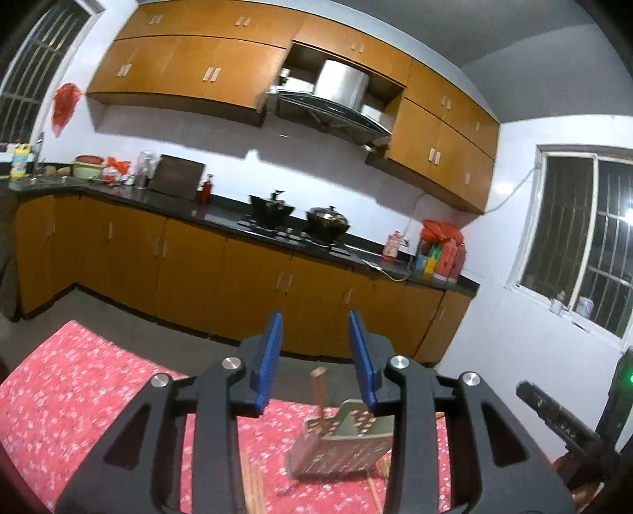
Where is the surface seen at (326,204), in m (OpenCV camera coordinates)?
(0.089, -0.425, 1.889)

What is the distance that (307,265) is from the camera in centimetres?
138.7

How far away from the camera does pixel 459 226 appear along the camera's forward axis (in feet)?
6.843

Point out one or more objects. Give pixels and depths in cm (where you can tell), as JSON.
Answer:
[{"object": "red floral tablecloth", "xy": [79, 395]}, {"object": "perforated metal utensil holder", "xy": [340, 447], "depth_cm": 22.6}, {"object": "dark counter", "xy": [221, 214]}, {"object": "wooden chopstick", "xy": [318, 392]}]

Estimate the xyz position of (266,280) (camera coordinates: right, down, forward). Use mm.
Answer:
(-278, 126, 1363)

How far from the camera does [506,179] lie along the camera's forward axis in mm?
1559

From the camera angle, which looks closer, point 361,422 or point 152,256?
point 361,422

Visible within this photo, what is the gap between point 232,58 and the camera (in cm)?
114.0

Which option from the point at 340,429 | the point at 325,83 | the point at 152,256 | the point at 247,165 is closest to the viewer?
the point at 340,429

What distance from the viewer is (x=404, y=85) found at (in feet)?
4.571

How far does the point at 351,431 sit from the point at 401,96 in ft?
6.417

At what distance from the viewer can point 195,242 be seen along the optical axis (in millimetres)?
1230

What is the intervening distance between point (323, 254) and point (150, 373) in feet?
3.728

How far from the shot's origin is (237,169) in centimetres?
169.6

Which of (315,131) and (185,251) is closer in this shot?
(185,251)

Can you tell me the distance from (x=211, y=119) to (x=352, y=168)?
1.210m

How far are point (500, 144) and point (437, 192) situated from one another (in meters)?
0.913

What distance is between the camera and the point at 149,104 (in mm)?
1321
